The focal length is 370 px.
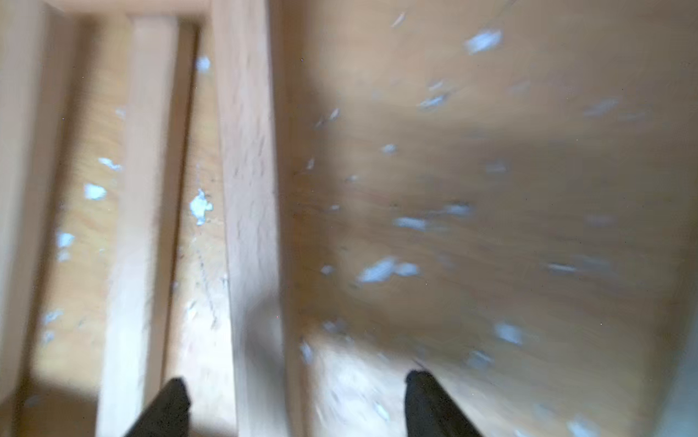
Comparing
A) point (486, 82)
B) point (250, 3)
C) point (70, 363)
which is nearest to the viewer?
point (250, 3)

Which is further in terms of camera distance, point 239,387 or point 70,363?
point 70,363

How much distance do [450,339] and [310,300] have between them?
5.0cm

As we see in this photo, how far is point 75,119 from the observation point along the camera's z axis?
0.140 metres

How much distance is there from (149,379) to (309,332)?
6.9cm

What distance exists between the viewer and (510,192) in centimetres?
13.3

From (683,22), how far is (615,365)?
0.327 ft

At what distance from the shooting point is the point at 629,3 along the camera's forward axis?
12.6 cm

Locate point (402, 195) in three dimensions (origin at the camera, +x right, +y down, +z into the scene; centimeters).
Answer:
(1.7, -0.8, 13.5)

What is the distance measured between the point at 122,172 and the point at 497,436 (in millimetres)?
164

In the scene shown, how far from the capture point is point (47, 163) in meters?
0.139

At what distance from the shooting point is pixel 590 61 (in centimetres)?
12.8

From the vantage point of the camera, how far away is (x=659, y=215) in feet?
0.431

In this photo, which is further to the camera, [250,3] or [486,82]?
[486,82]

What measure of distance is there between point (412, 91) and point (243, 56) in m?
0.059

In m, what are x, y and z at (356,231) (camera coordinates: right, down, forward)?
(0.001, 0.004, 0.138)

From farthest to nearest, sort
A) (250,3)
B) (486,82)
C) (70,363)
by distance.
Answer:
1. (70,363)
2. (486,82)
3. (250,3)

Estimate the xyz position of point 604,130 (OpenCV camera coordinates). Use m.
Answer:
(0.078, -0.027, 0.130)

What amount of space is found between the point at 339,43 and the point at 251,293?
0.088 metres

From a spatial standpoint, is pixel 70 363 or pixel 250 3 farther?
pixel 70 363

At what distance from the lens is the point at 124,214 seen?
0.137 meters

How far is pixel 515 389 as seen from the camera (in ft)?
0.455

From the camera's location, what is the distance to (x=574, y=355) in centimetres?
13.7
